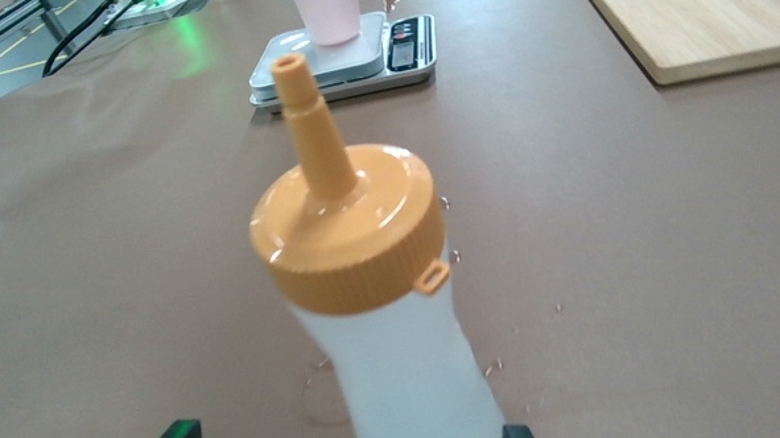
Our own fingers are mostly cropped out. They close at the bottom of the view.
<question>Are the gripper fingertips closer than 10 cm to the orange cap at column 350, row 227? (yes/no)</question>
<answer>Yes.</answer>
